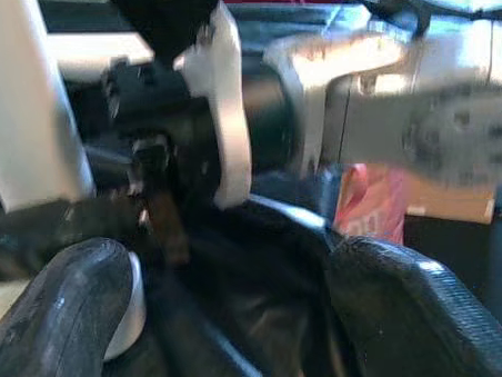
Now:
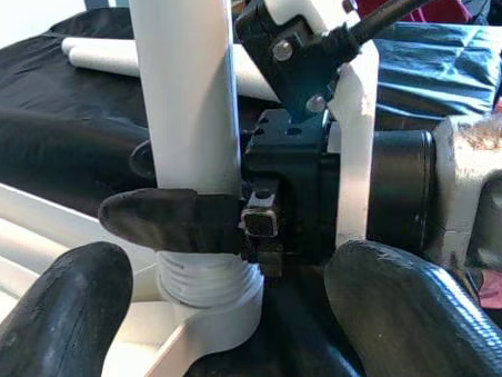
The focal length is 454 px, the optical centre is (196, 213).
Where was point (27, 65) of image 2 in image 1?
out of view
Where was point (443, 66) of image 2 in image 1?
hidden
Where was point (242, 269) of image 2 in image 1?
hidden
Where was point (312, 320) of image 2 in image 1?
[192, 308]
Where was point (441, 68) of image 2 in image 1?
hidden
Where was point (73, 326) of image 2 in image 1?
on the gripper
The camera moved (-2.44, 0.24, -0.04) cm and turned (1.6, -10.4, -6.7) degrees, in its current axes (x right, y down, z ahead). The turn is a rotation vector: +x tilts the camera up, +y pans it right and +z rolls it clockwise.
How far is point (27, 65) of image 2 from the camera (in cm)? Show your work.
In image 1: out of view, so can't triangulate
Estimated depth: about 60.2 cm
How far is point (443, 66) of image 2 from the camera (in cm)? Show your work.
In image 1: hidden, so can't triangulate
Estimated depth: about 44.7 cm
